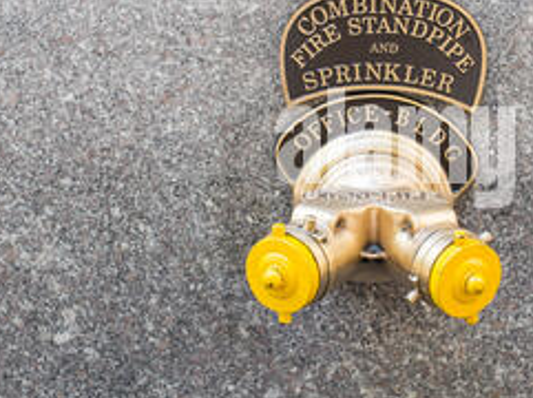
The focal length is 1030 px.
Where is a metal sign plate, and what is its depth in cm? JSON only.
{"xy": [383, 47], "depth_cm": 137.5}
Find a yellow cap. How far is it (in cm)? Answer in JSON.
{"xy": [284, 273], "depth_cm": 107.7}
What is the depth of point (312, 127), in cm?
138.3
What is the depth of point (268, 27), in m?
1.369
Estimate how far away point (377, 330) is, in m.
1.411
